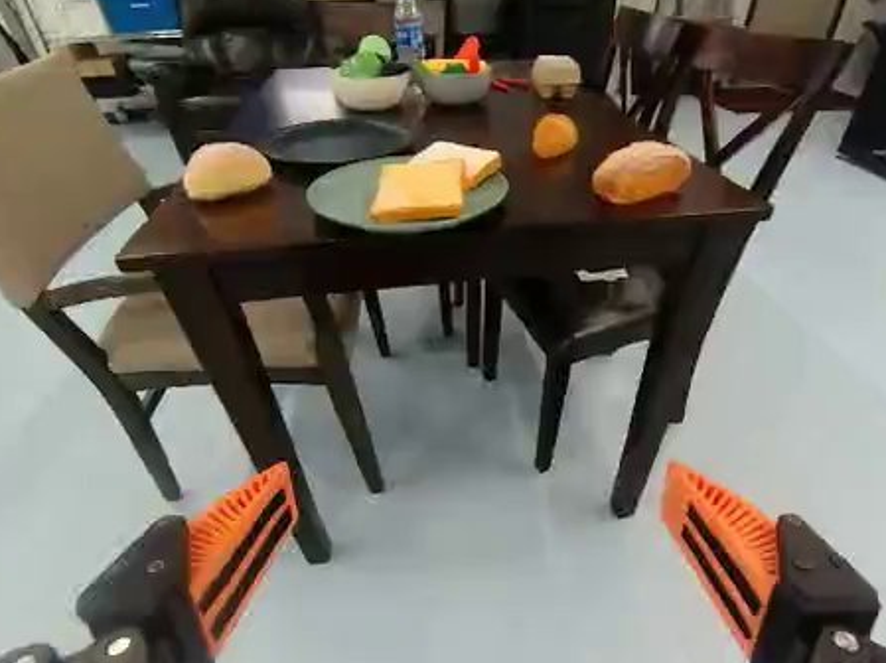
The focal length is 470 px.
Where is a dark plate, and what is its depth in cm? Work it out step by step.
Location: (326, 141)
Edges: (265, 142), (411, 142)
Span in pixels = 411 − 265 = 146 px
Real span ≈ 24.2 cm
Distance from the camera = focal length × real span ÷ span in pixels = 470 × 24.2 ÷ 146 = 77.9 cm
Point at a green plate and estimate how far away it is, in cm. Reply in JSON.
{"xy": [344, 194], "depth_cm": 61.7}
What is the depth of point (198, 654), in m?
0.12
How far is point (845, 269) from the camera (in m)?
1.97
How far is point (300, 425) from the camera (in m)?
1.31
